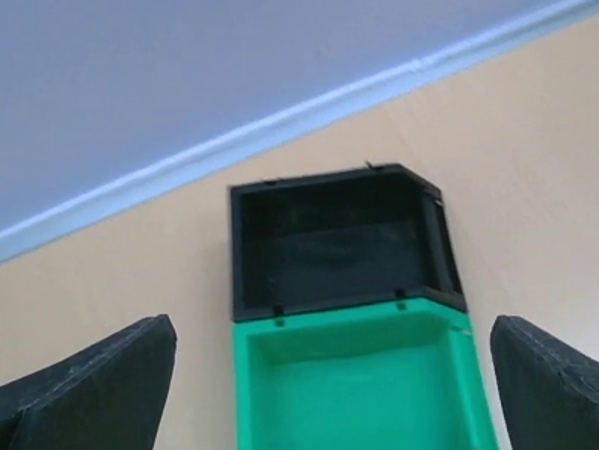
<question>Pixel (125, 403) is less than 11 inches from camera, true?
A. Yes B. No</question>
<answer>A.</answer>
<question>Of pixel (438, 133) and pixel (411, 441), is the latter farther from the camera?
A. No B. Yes</question>
<answer>A.</answer>
<question>Pixel (144, 354) is how far from the camera?
A. 5 inches B. 10 inches</question>
<answer>A.</answer>
